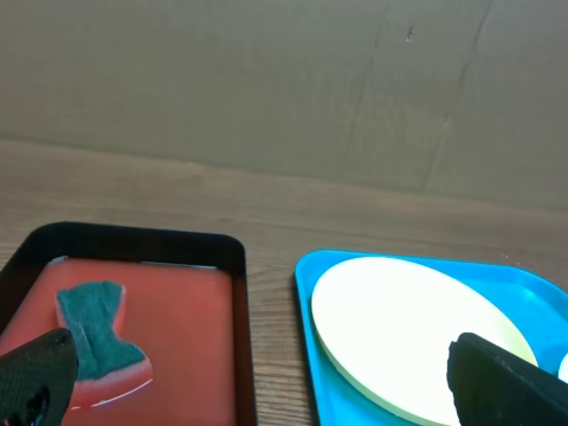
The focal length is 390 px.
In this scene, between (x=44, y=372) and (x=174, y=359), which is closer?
(x=44, y=372)

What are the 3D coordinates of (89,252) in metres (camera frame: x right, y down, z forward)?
(-0.178, 0.036, 0.341)

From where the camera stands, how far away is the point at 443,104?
0.580 m

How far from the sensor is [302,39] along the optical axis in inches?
20.69

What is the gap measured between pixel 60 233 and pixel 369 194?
1.407ft

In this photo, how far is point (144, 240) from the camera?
1.110ft

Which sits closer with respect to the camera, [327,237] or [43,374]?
[43,374]

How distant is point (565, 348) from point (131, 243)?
0.412 metres

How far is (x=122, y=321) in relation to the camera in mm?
292

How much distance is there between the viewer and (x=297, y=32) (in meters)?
0.521

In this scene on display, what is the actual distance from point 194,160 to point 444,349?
1.403 feet

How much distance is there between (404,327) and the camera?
0.352 m

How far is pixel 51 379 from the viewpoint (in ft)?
0.268

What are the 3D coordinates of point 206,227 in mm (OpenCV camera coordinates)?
(-90, 17, 441)

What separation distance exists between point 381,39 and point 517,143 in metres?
0.278

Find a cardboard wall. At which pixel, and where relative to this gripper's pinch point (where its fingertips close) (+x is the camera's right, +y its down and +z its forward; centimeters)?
[240, 83], offset (-5.7, -21.9, 45.1)

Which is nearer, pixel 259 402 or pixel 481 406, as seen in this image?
pixel 481 406

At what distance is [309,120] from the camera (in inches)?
22.69
